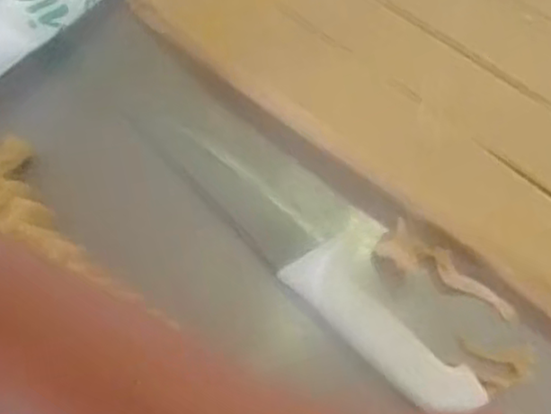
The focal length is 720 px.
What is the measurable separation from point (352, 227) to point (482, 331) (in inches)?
4.05

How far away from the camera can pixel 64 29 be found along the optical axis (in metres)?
0.485

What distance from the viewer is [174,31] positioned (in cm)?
50.8

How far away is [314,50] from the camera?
1.575ft

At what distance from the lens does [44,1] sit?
18.90 inches

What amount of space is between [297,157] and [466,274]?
0.132 m

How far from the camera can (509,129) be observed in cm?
45.8

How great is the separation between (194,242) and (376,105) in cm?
14.7

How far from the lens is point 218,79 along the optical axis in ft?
1.608

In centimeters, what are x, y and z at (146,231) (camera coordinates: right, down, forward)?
(-7.9, 1.5, 44.1)

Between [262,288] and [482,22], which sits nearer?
[262,288]

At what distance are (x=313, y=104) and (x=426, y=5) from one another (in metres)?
0.103

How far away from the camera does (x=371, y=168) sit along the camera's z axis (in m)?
0.467

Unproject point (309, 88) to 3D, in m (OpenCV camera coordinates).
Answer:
(0.023, -0.079, 0.478)

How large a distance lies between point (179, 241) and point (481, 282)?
0.191m

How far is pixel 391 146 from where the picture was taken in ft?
1.520

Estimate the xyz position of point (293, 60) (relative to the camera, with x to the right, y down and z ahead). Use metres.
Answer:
(0.012, -0.098, 0.482)

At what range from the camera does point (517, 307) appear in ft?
1.462

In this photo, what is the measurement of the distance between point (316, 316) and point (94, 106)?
0.200m
